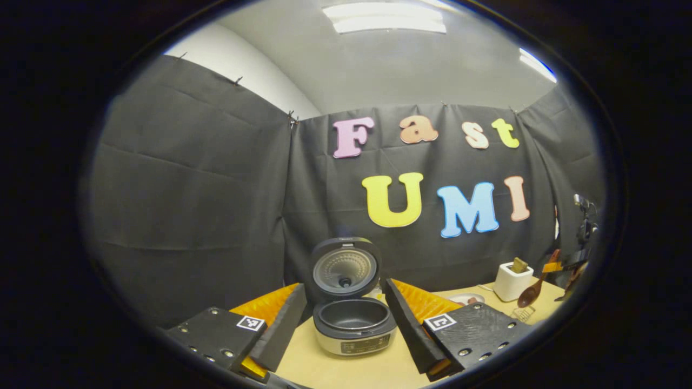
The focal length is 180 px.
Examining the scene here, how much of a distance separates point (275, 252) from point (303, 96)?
3.017m

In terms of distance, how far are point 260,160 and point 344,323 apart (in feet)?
3.639

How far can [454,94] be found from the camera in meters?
2.014

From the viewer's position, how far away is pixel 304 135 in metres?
1.315

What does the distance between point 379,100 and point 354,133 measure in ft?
7.298

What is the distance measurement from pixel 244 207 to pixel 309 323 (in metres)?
0.753

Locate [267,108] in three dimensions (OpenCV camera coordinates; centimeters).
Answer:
(-62.4, -79.3, 110.0)

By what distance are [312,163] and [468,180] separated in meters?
1.048

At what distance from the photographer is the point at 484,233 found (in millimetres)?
731

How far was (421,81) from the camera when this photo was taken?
2.004m

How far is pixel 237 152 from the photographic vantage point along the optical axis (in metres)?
0.834

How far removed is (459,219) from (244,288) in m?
1.273

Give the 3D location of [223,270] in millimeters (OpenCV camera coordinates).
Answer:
(-612, 421, 621)

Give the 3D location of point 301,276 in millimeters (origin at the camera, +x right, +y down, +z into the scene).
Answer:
(-300, 613, 1016)

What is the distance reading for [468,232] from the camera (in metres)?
0.769

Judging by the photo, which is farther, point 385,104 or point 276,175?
point 385,104

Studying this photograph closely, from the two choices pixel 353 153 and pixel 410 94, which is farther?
pixel 410 94

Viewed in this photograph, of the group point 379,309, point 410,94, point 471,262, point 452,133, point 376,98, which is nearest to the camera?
point 379,309

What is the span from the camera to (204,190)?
620 mm

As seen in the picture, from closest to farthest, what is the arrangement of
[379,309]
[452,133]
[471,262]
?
[379,309]
[471,262]
[452,133]

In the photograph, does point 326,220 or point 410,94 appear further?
point 410,94

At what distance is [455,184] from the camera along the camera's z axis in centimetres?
86.4

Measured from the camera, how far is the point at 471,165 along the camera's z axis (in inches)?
33.58
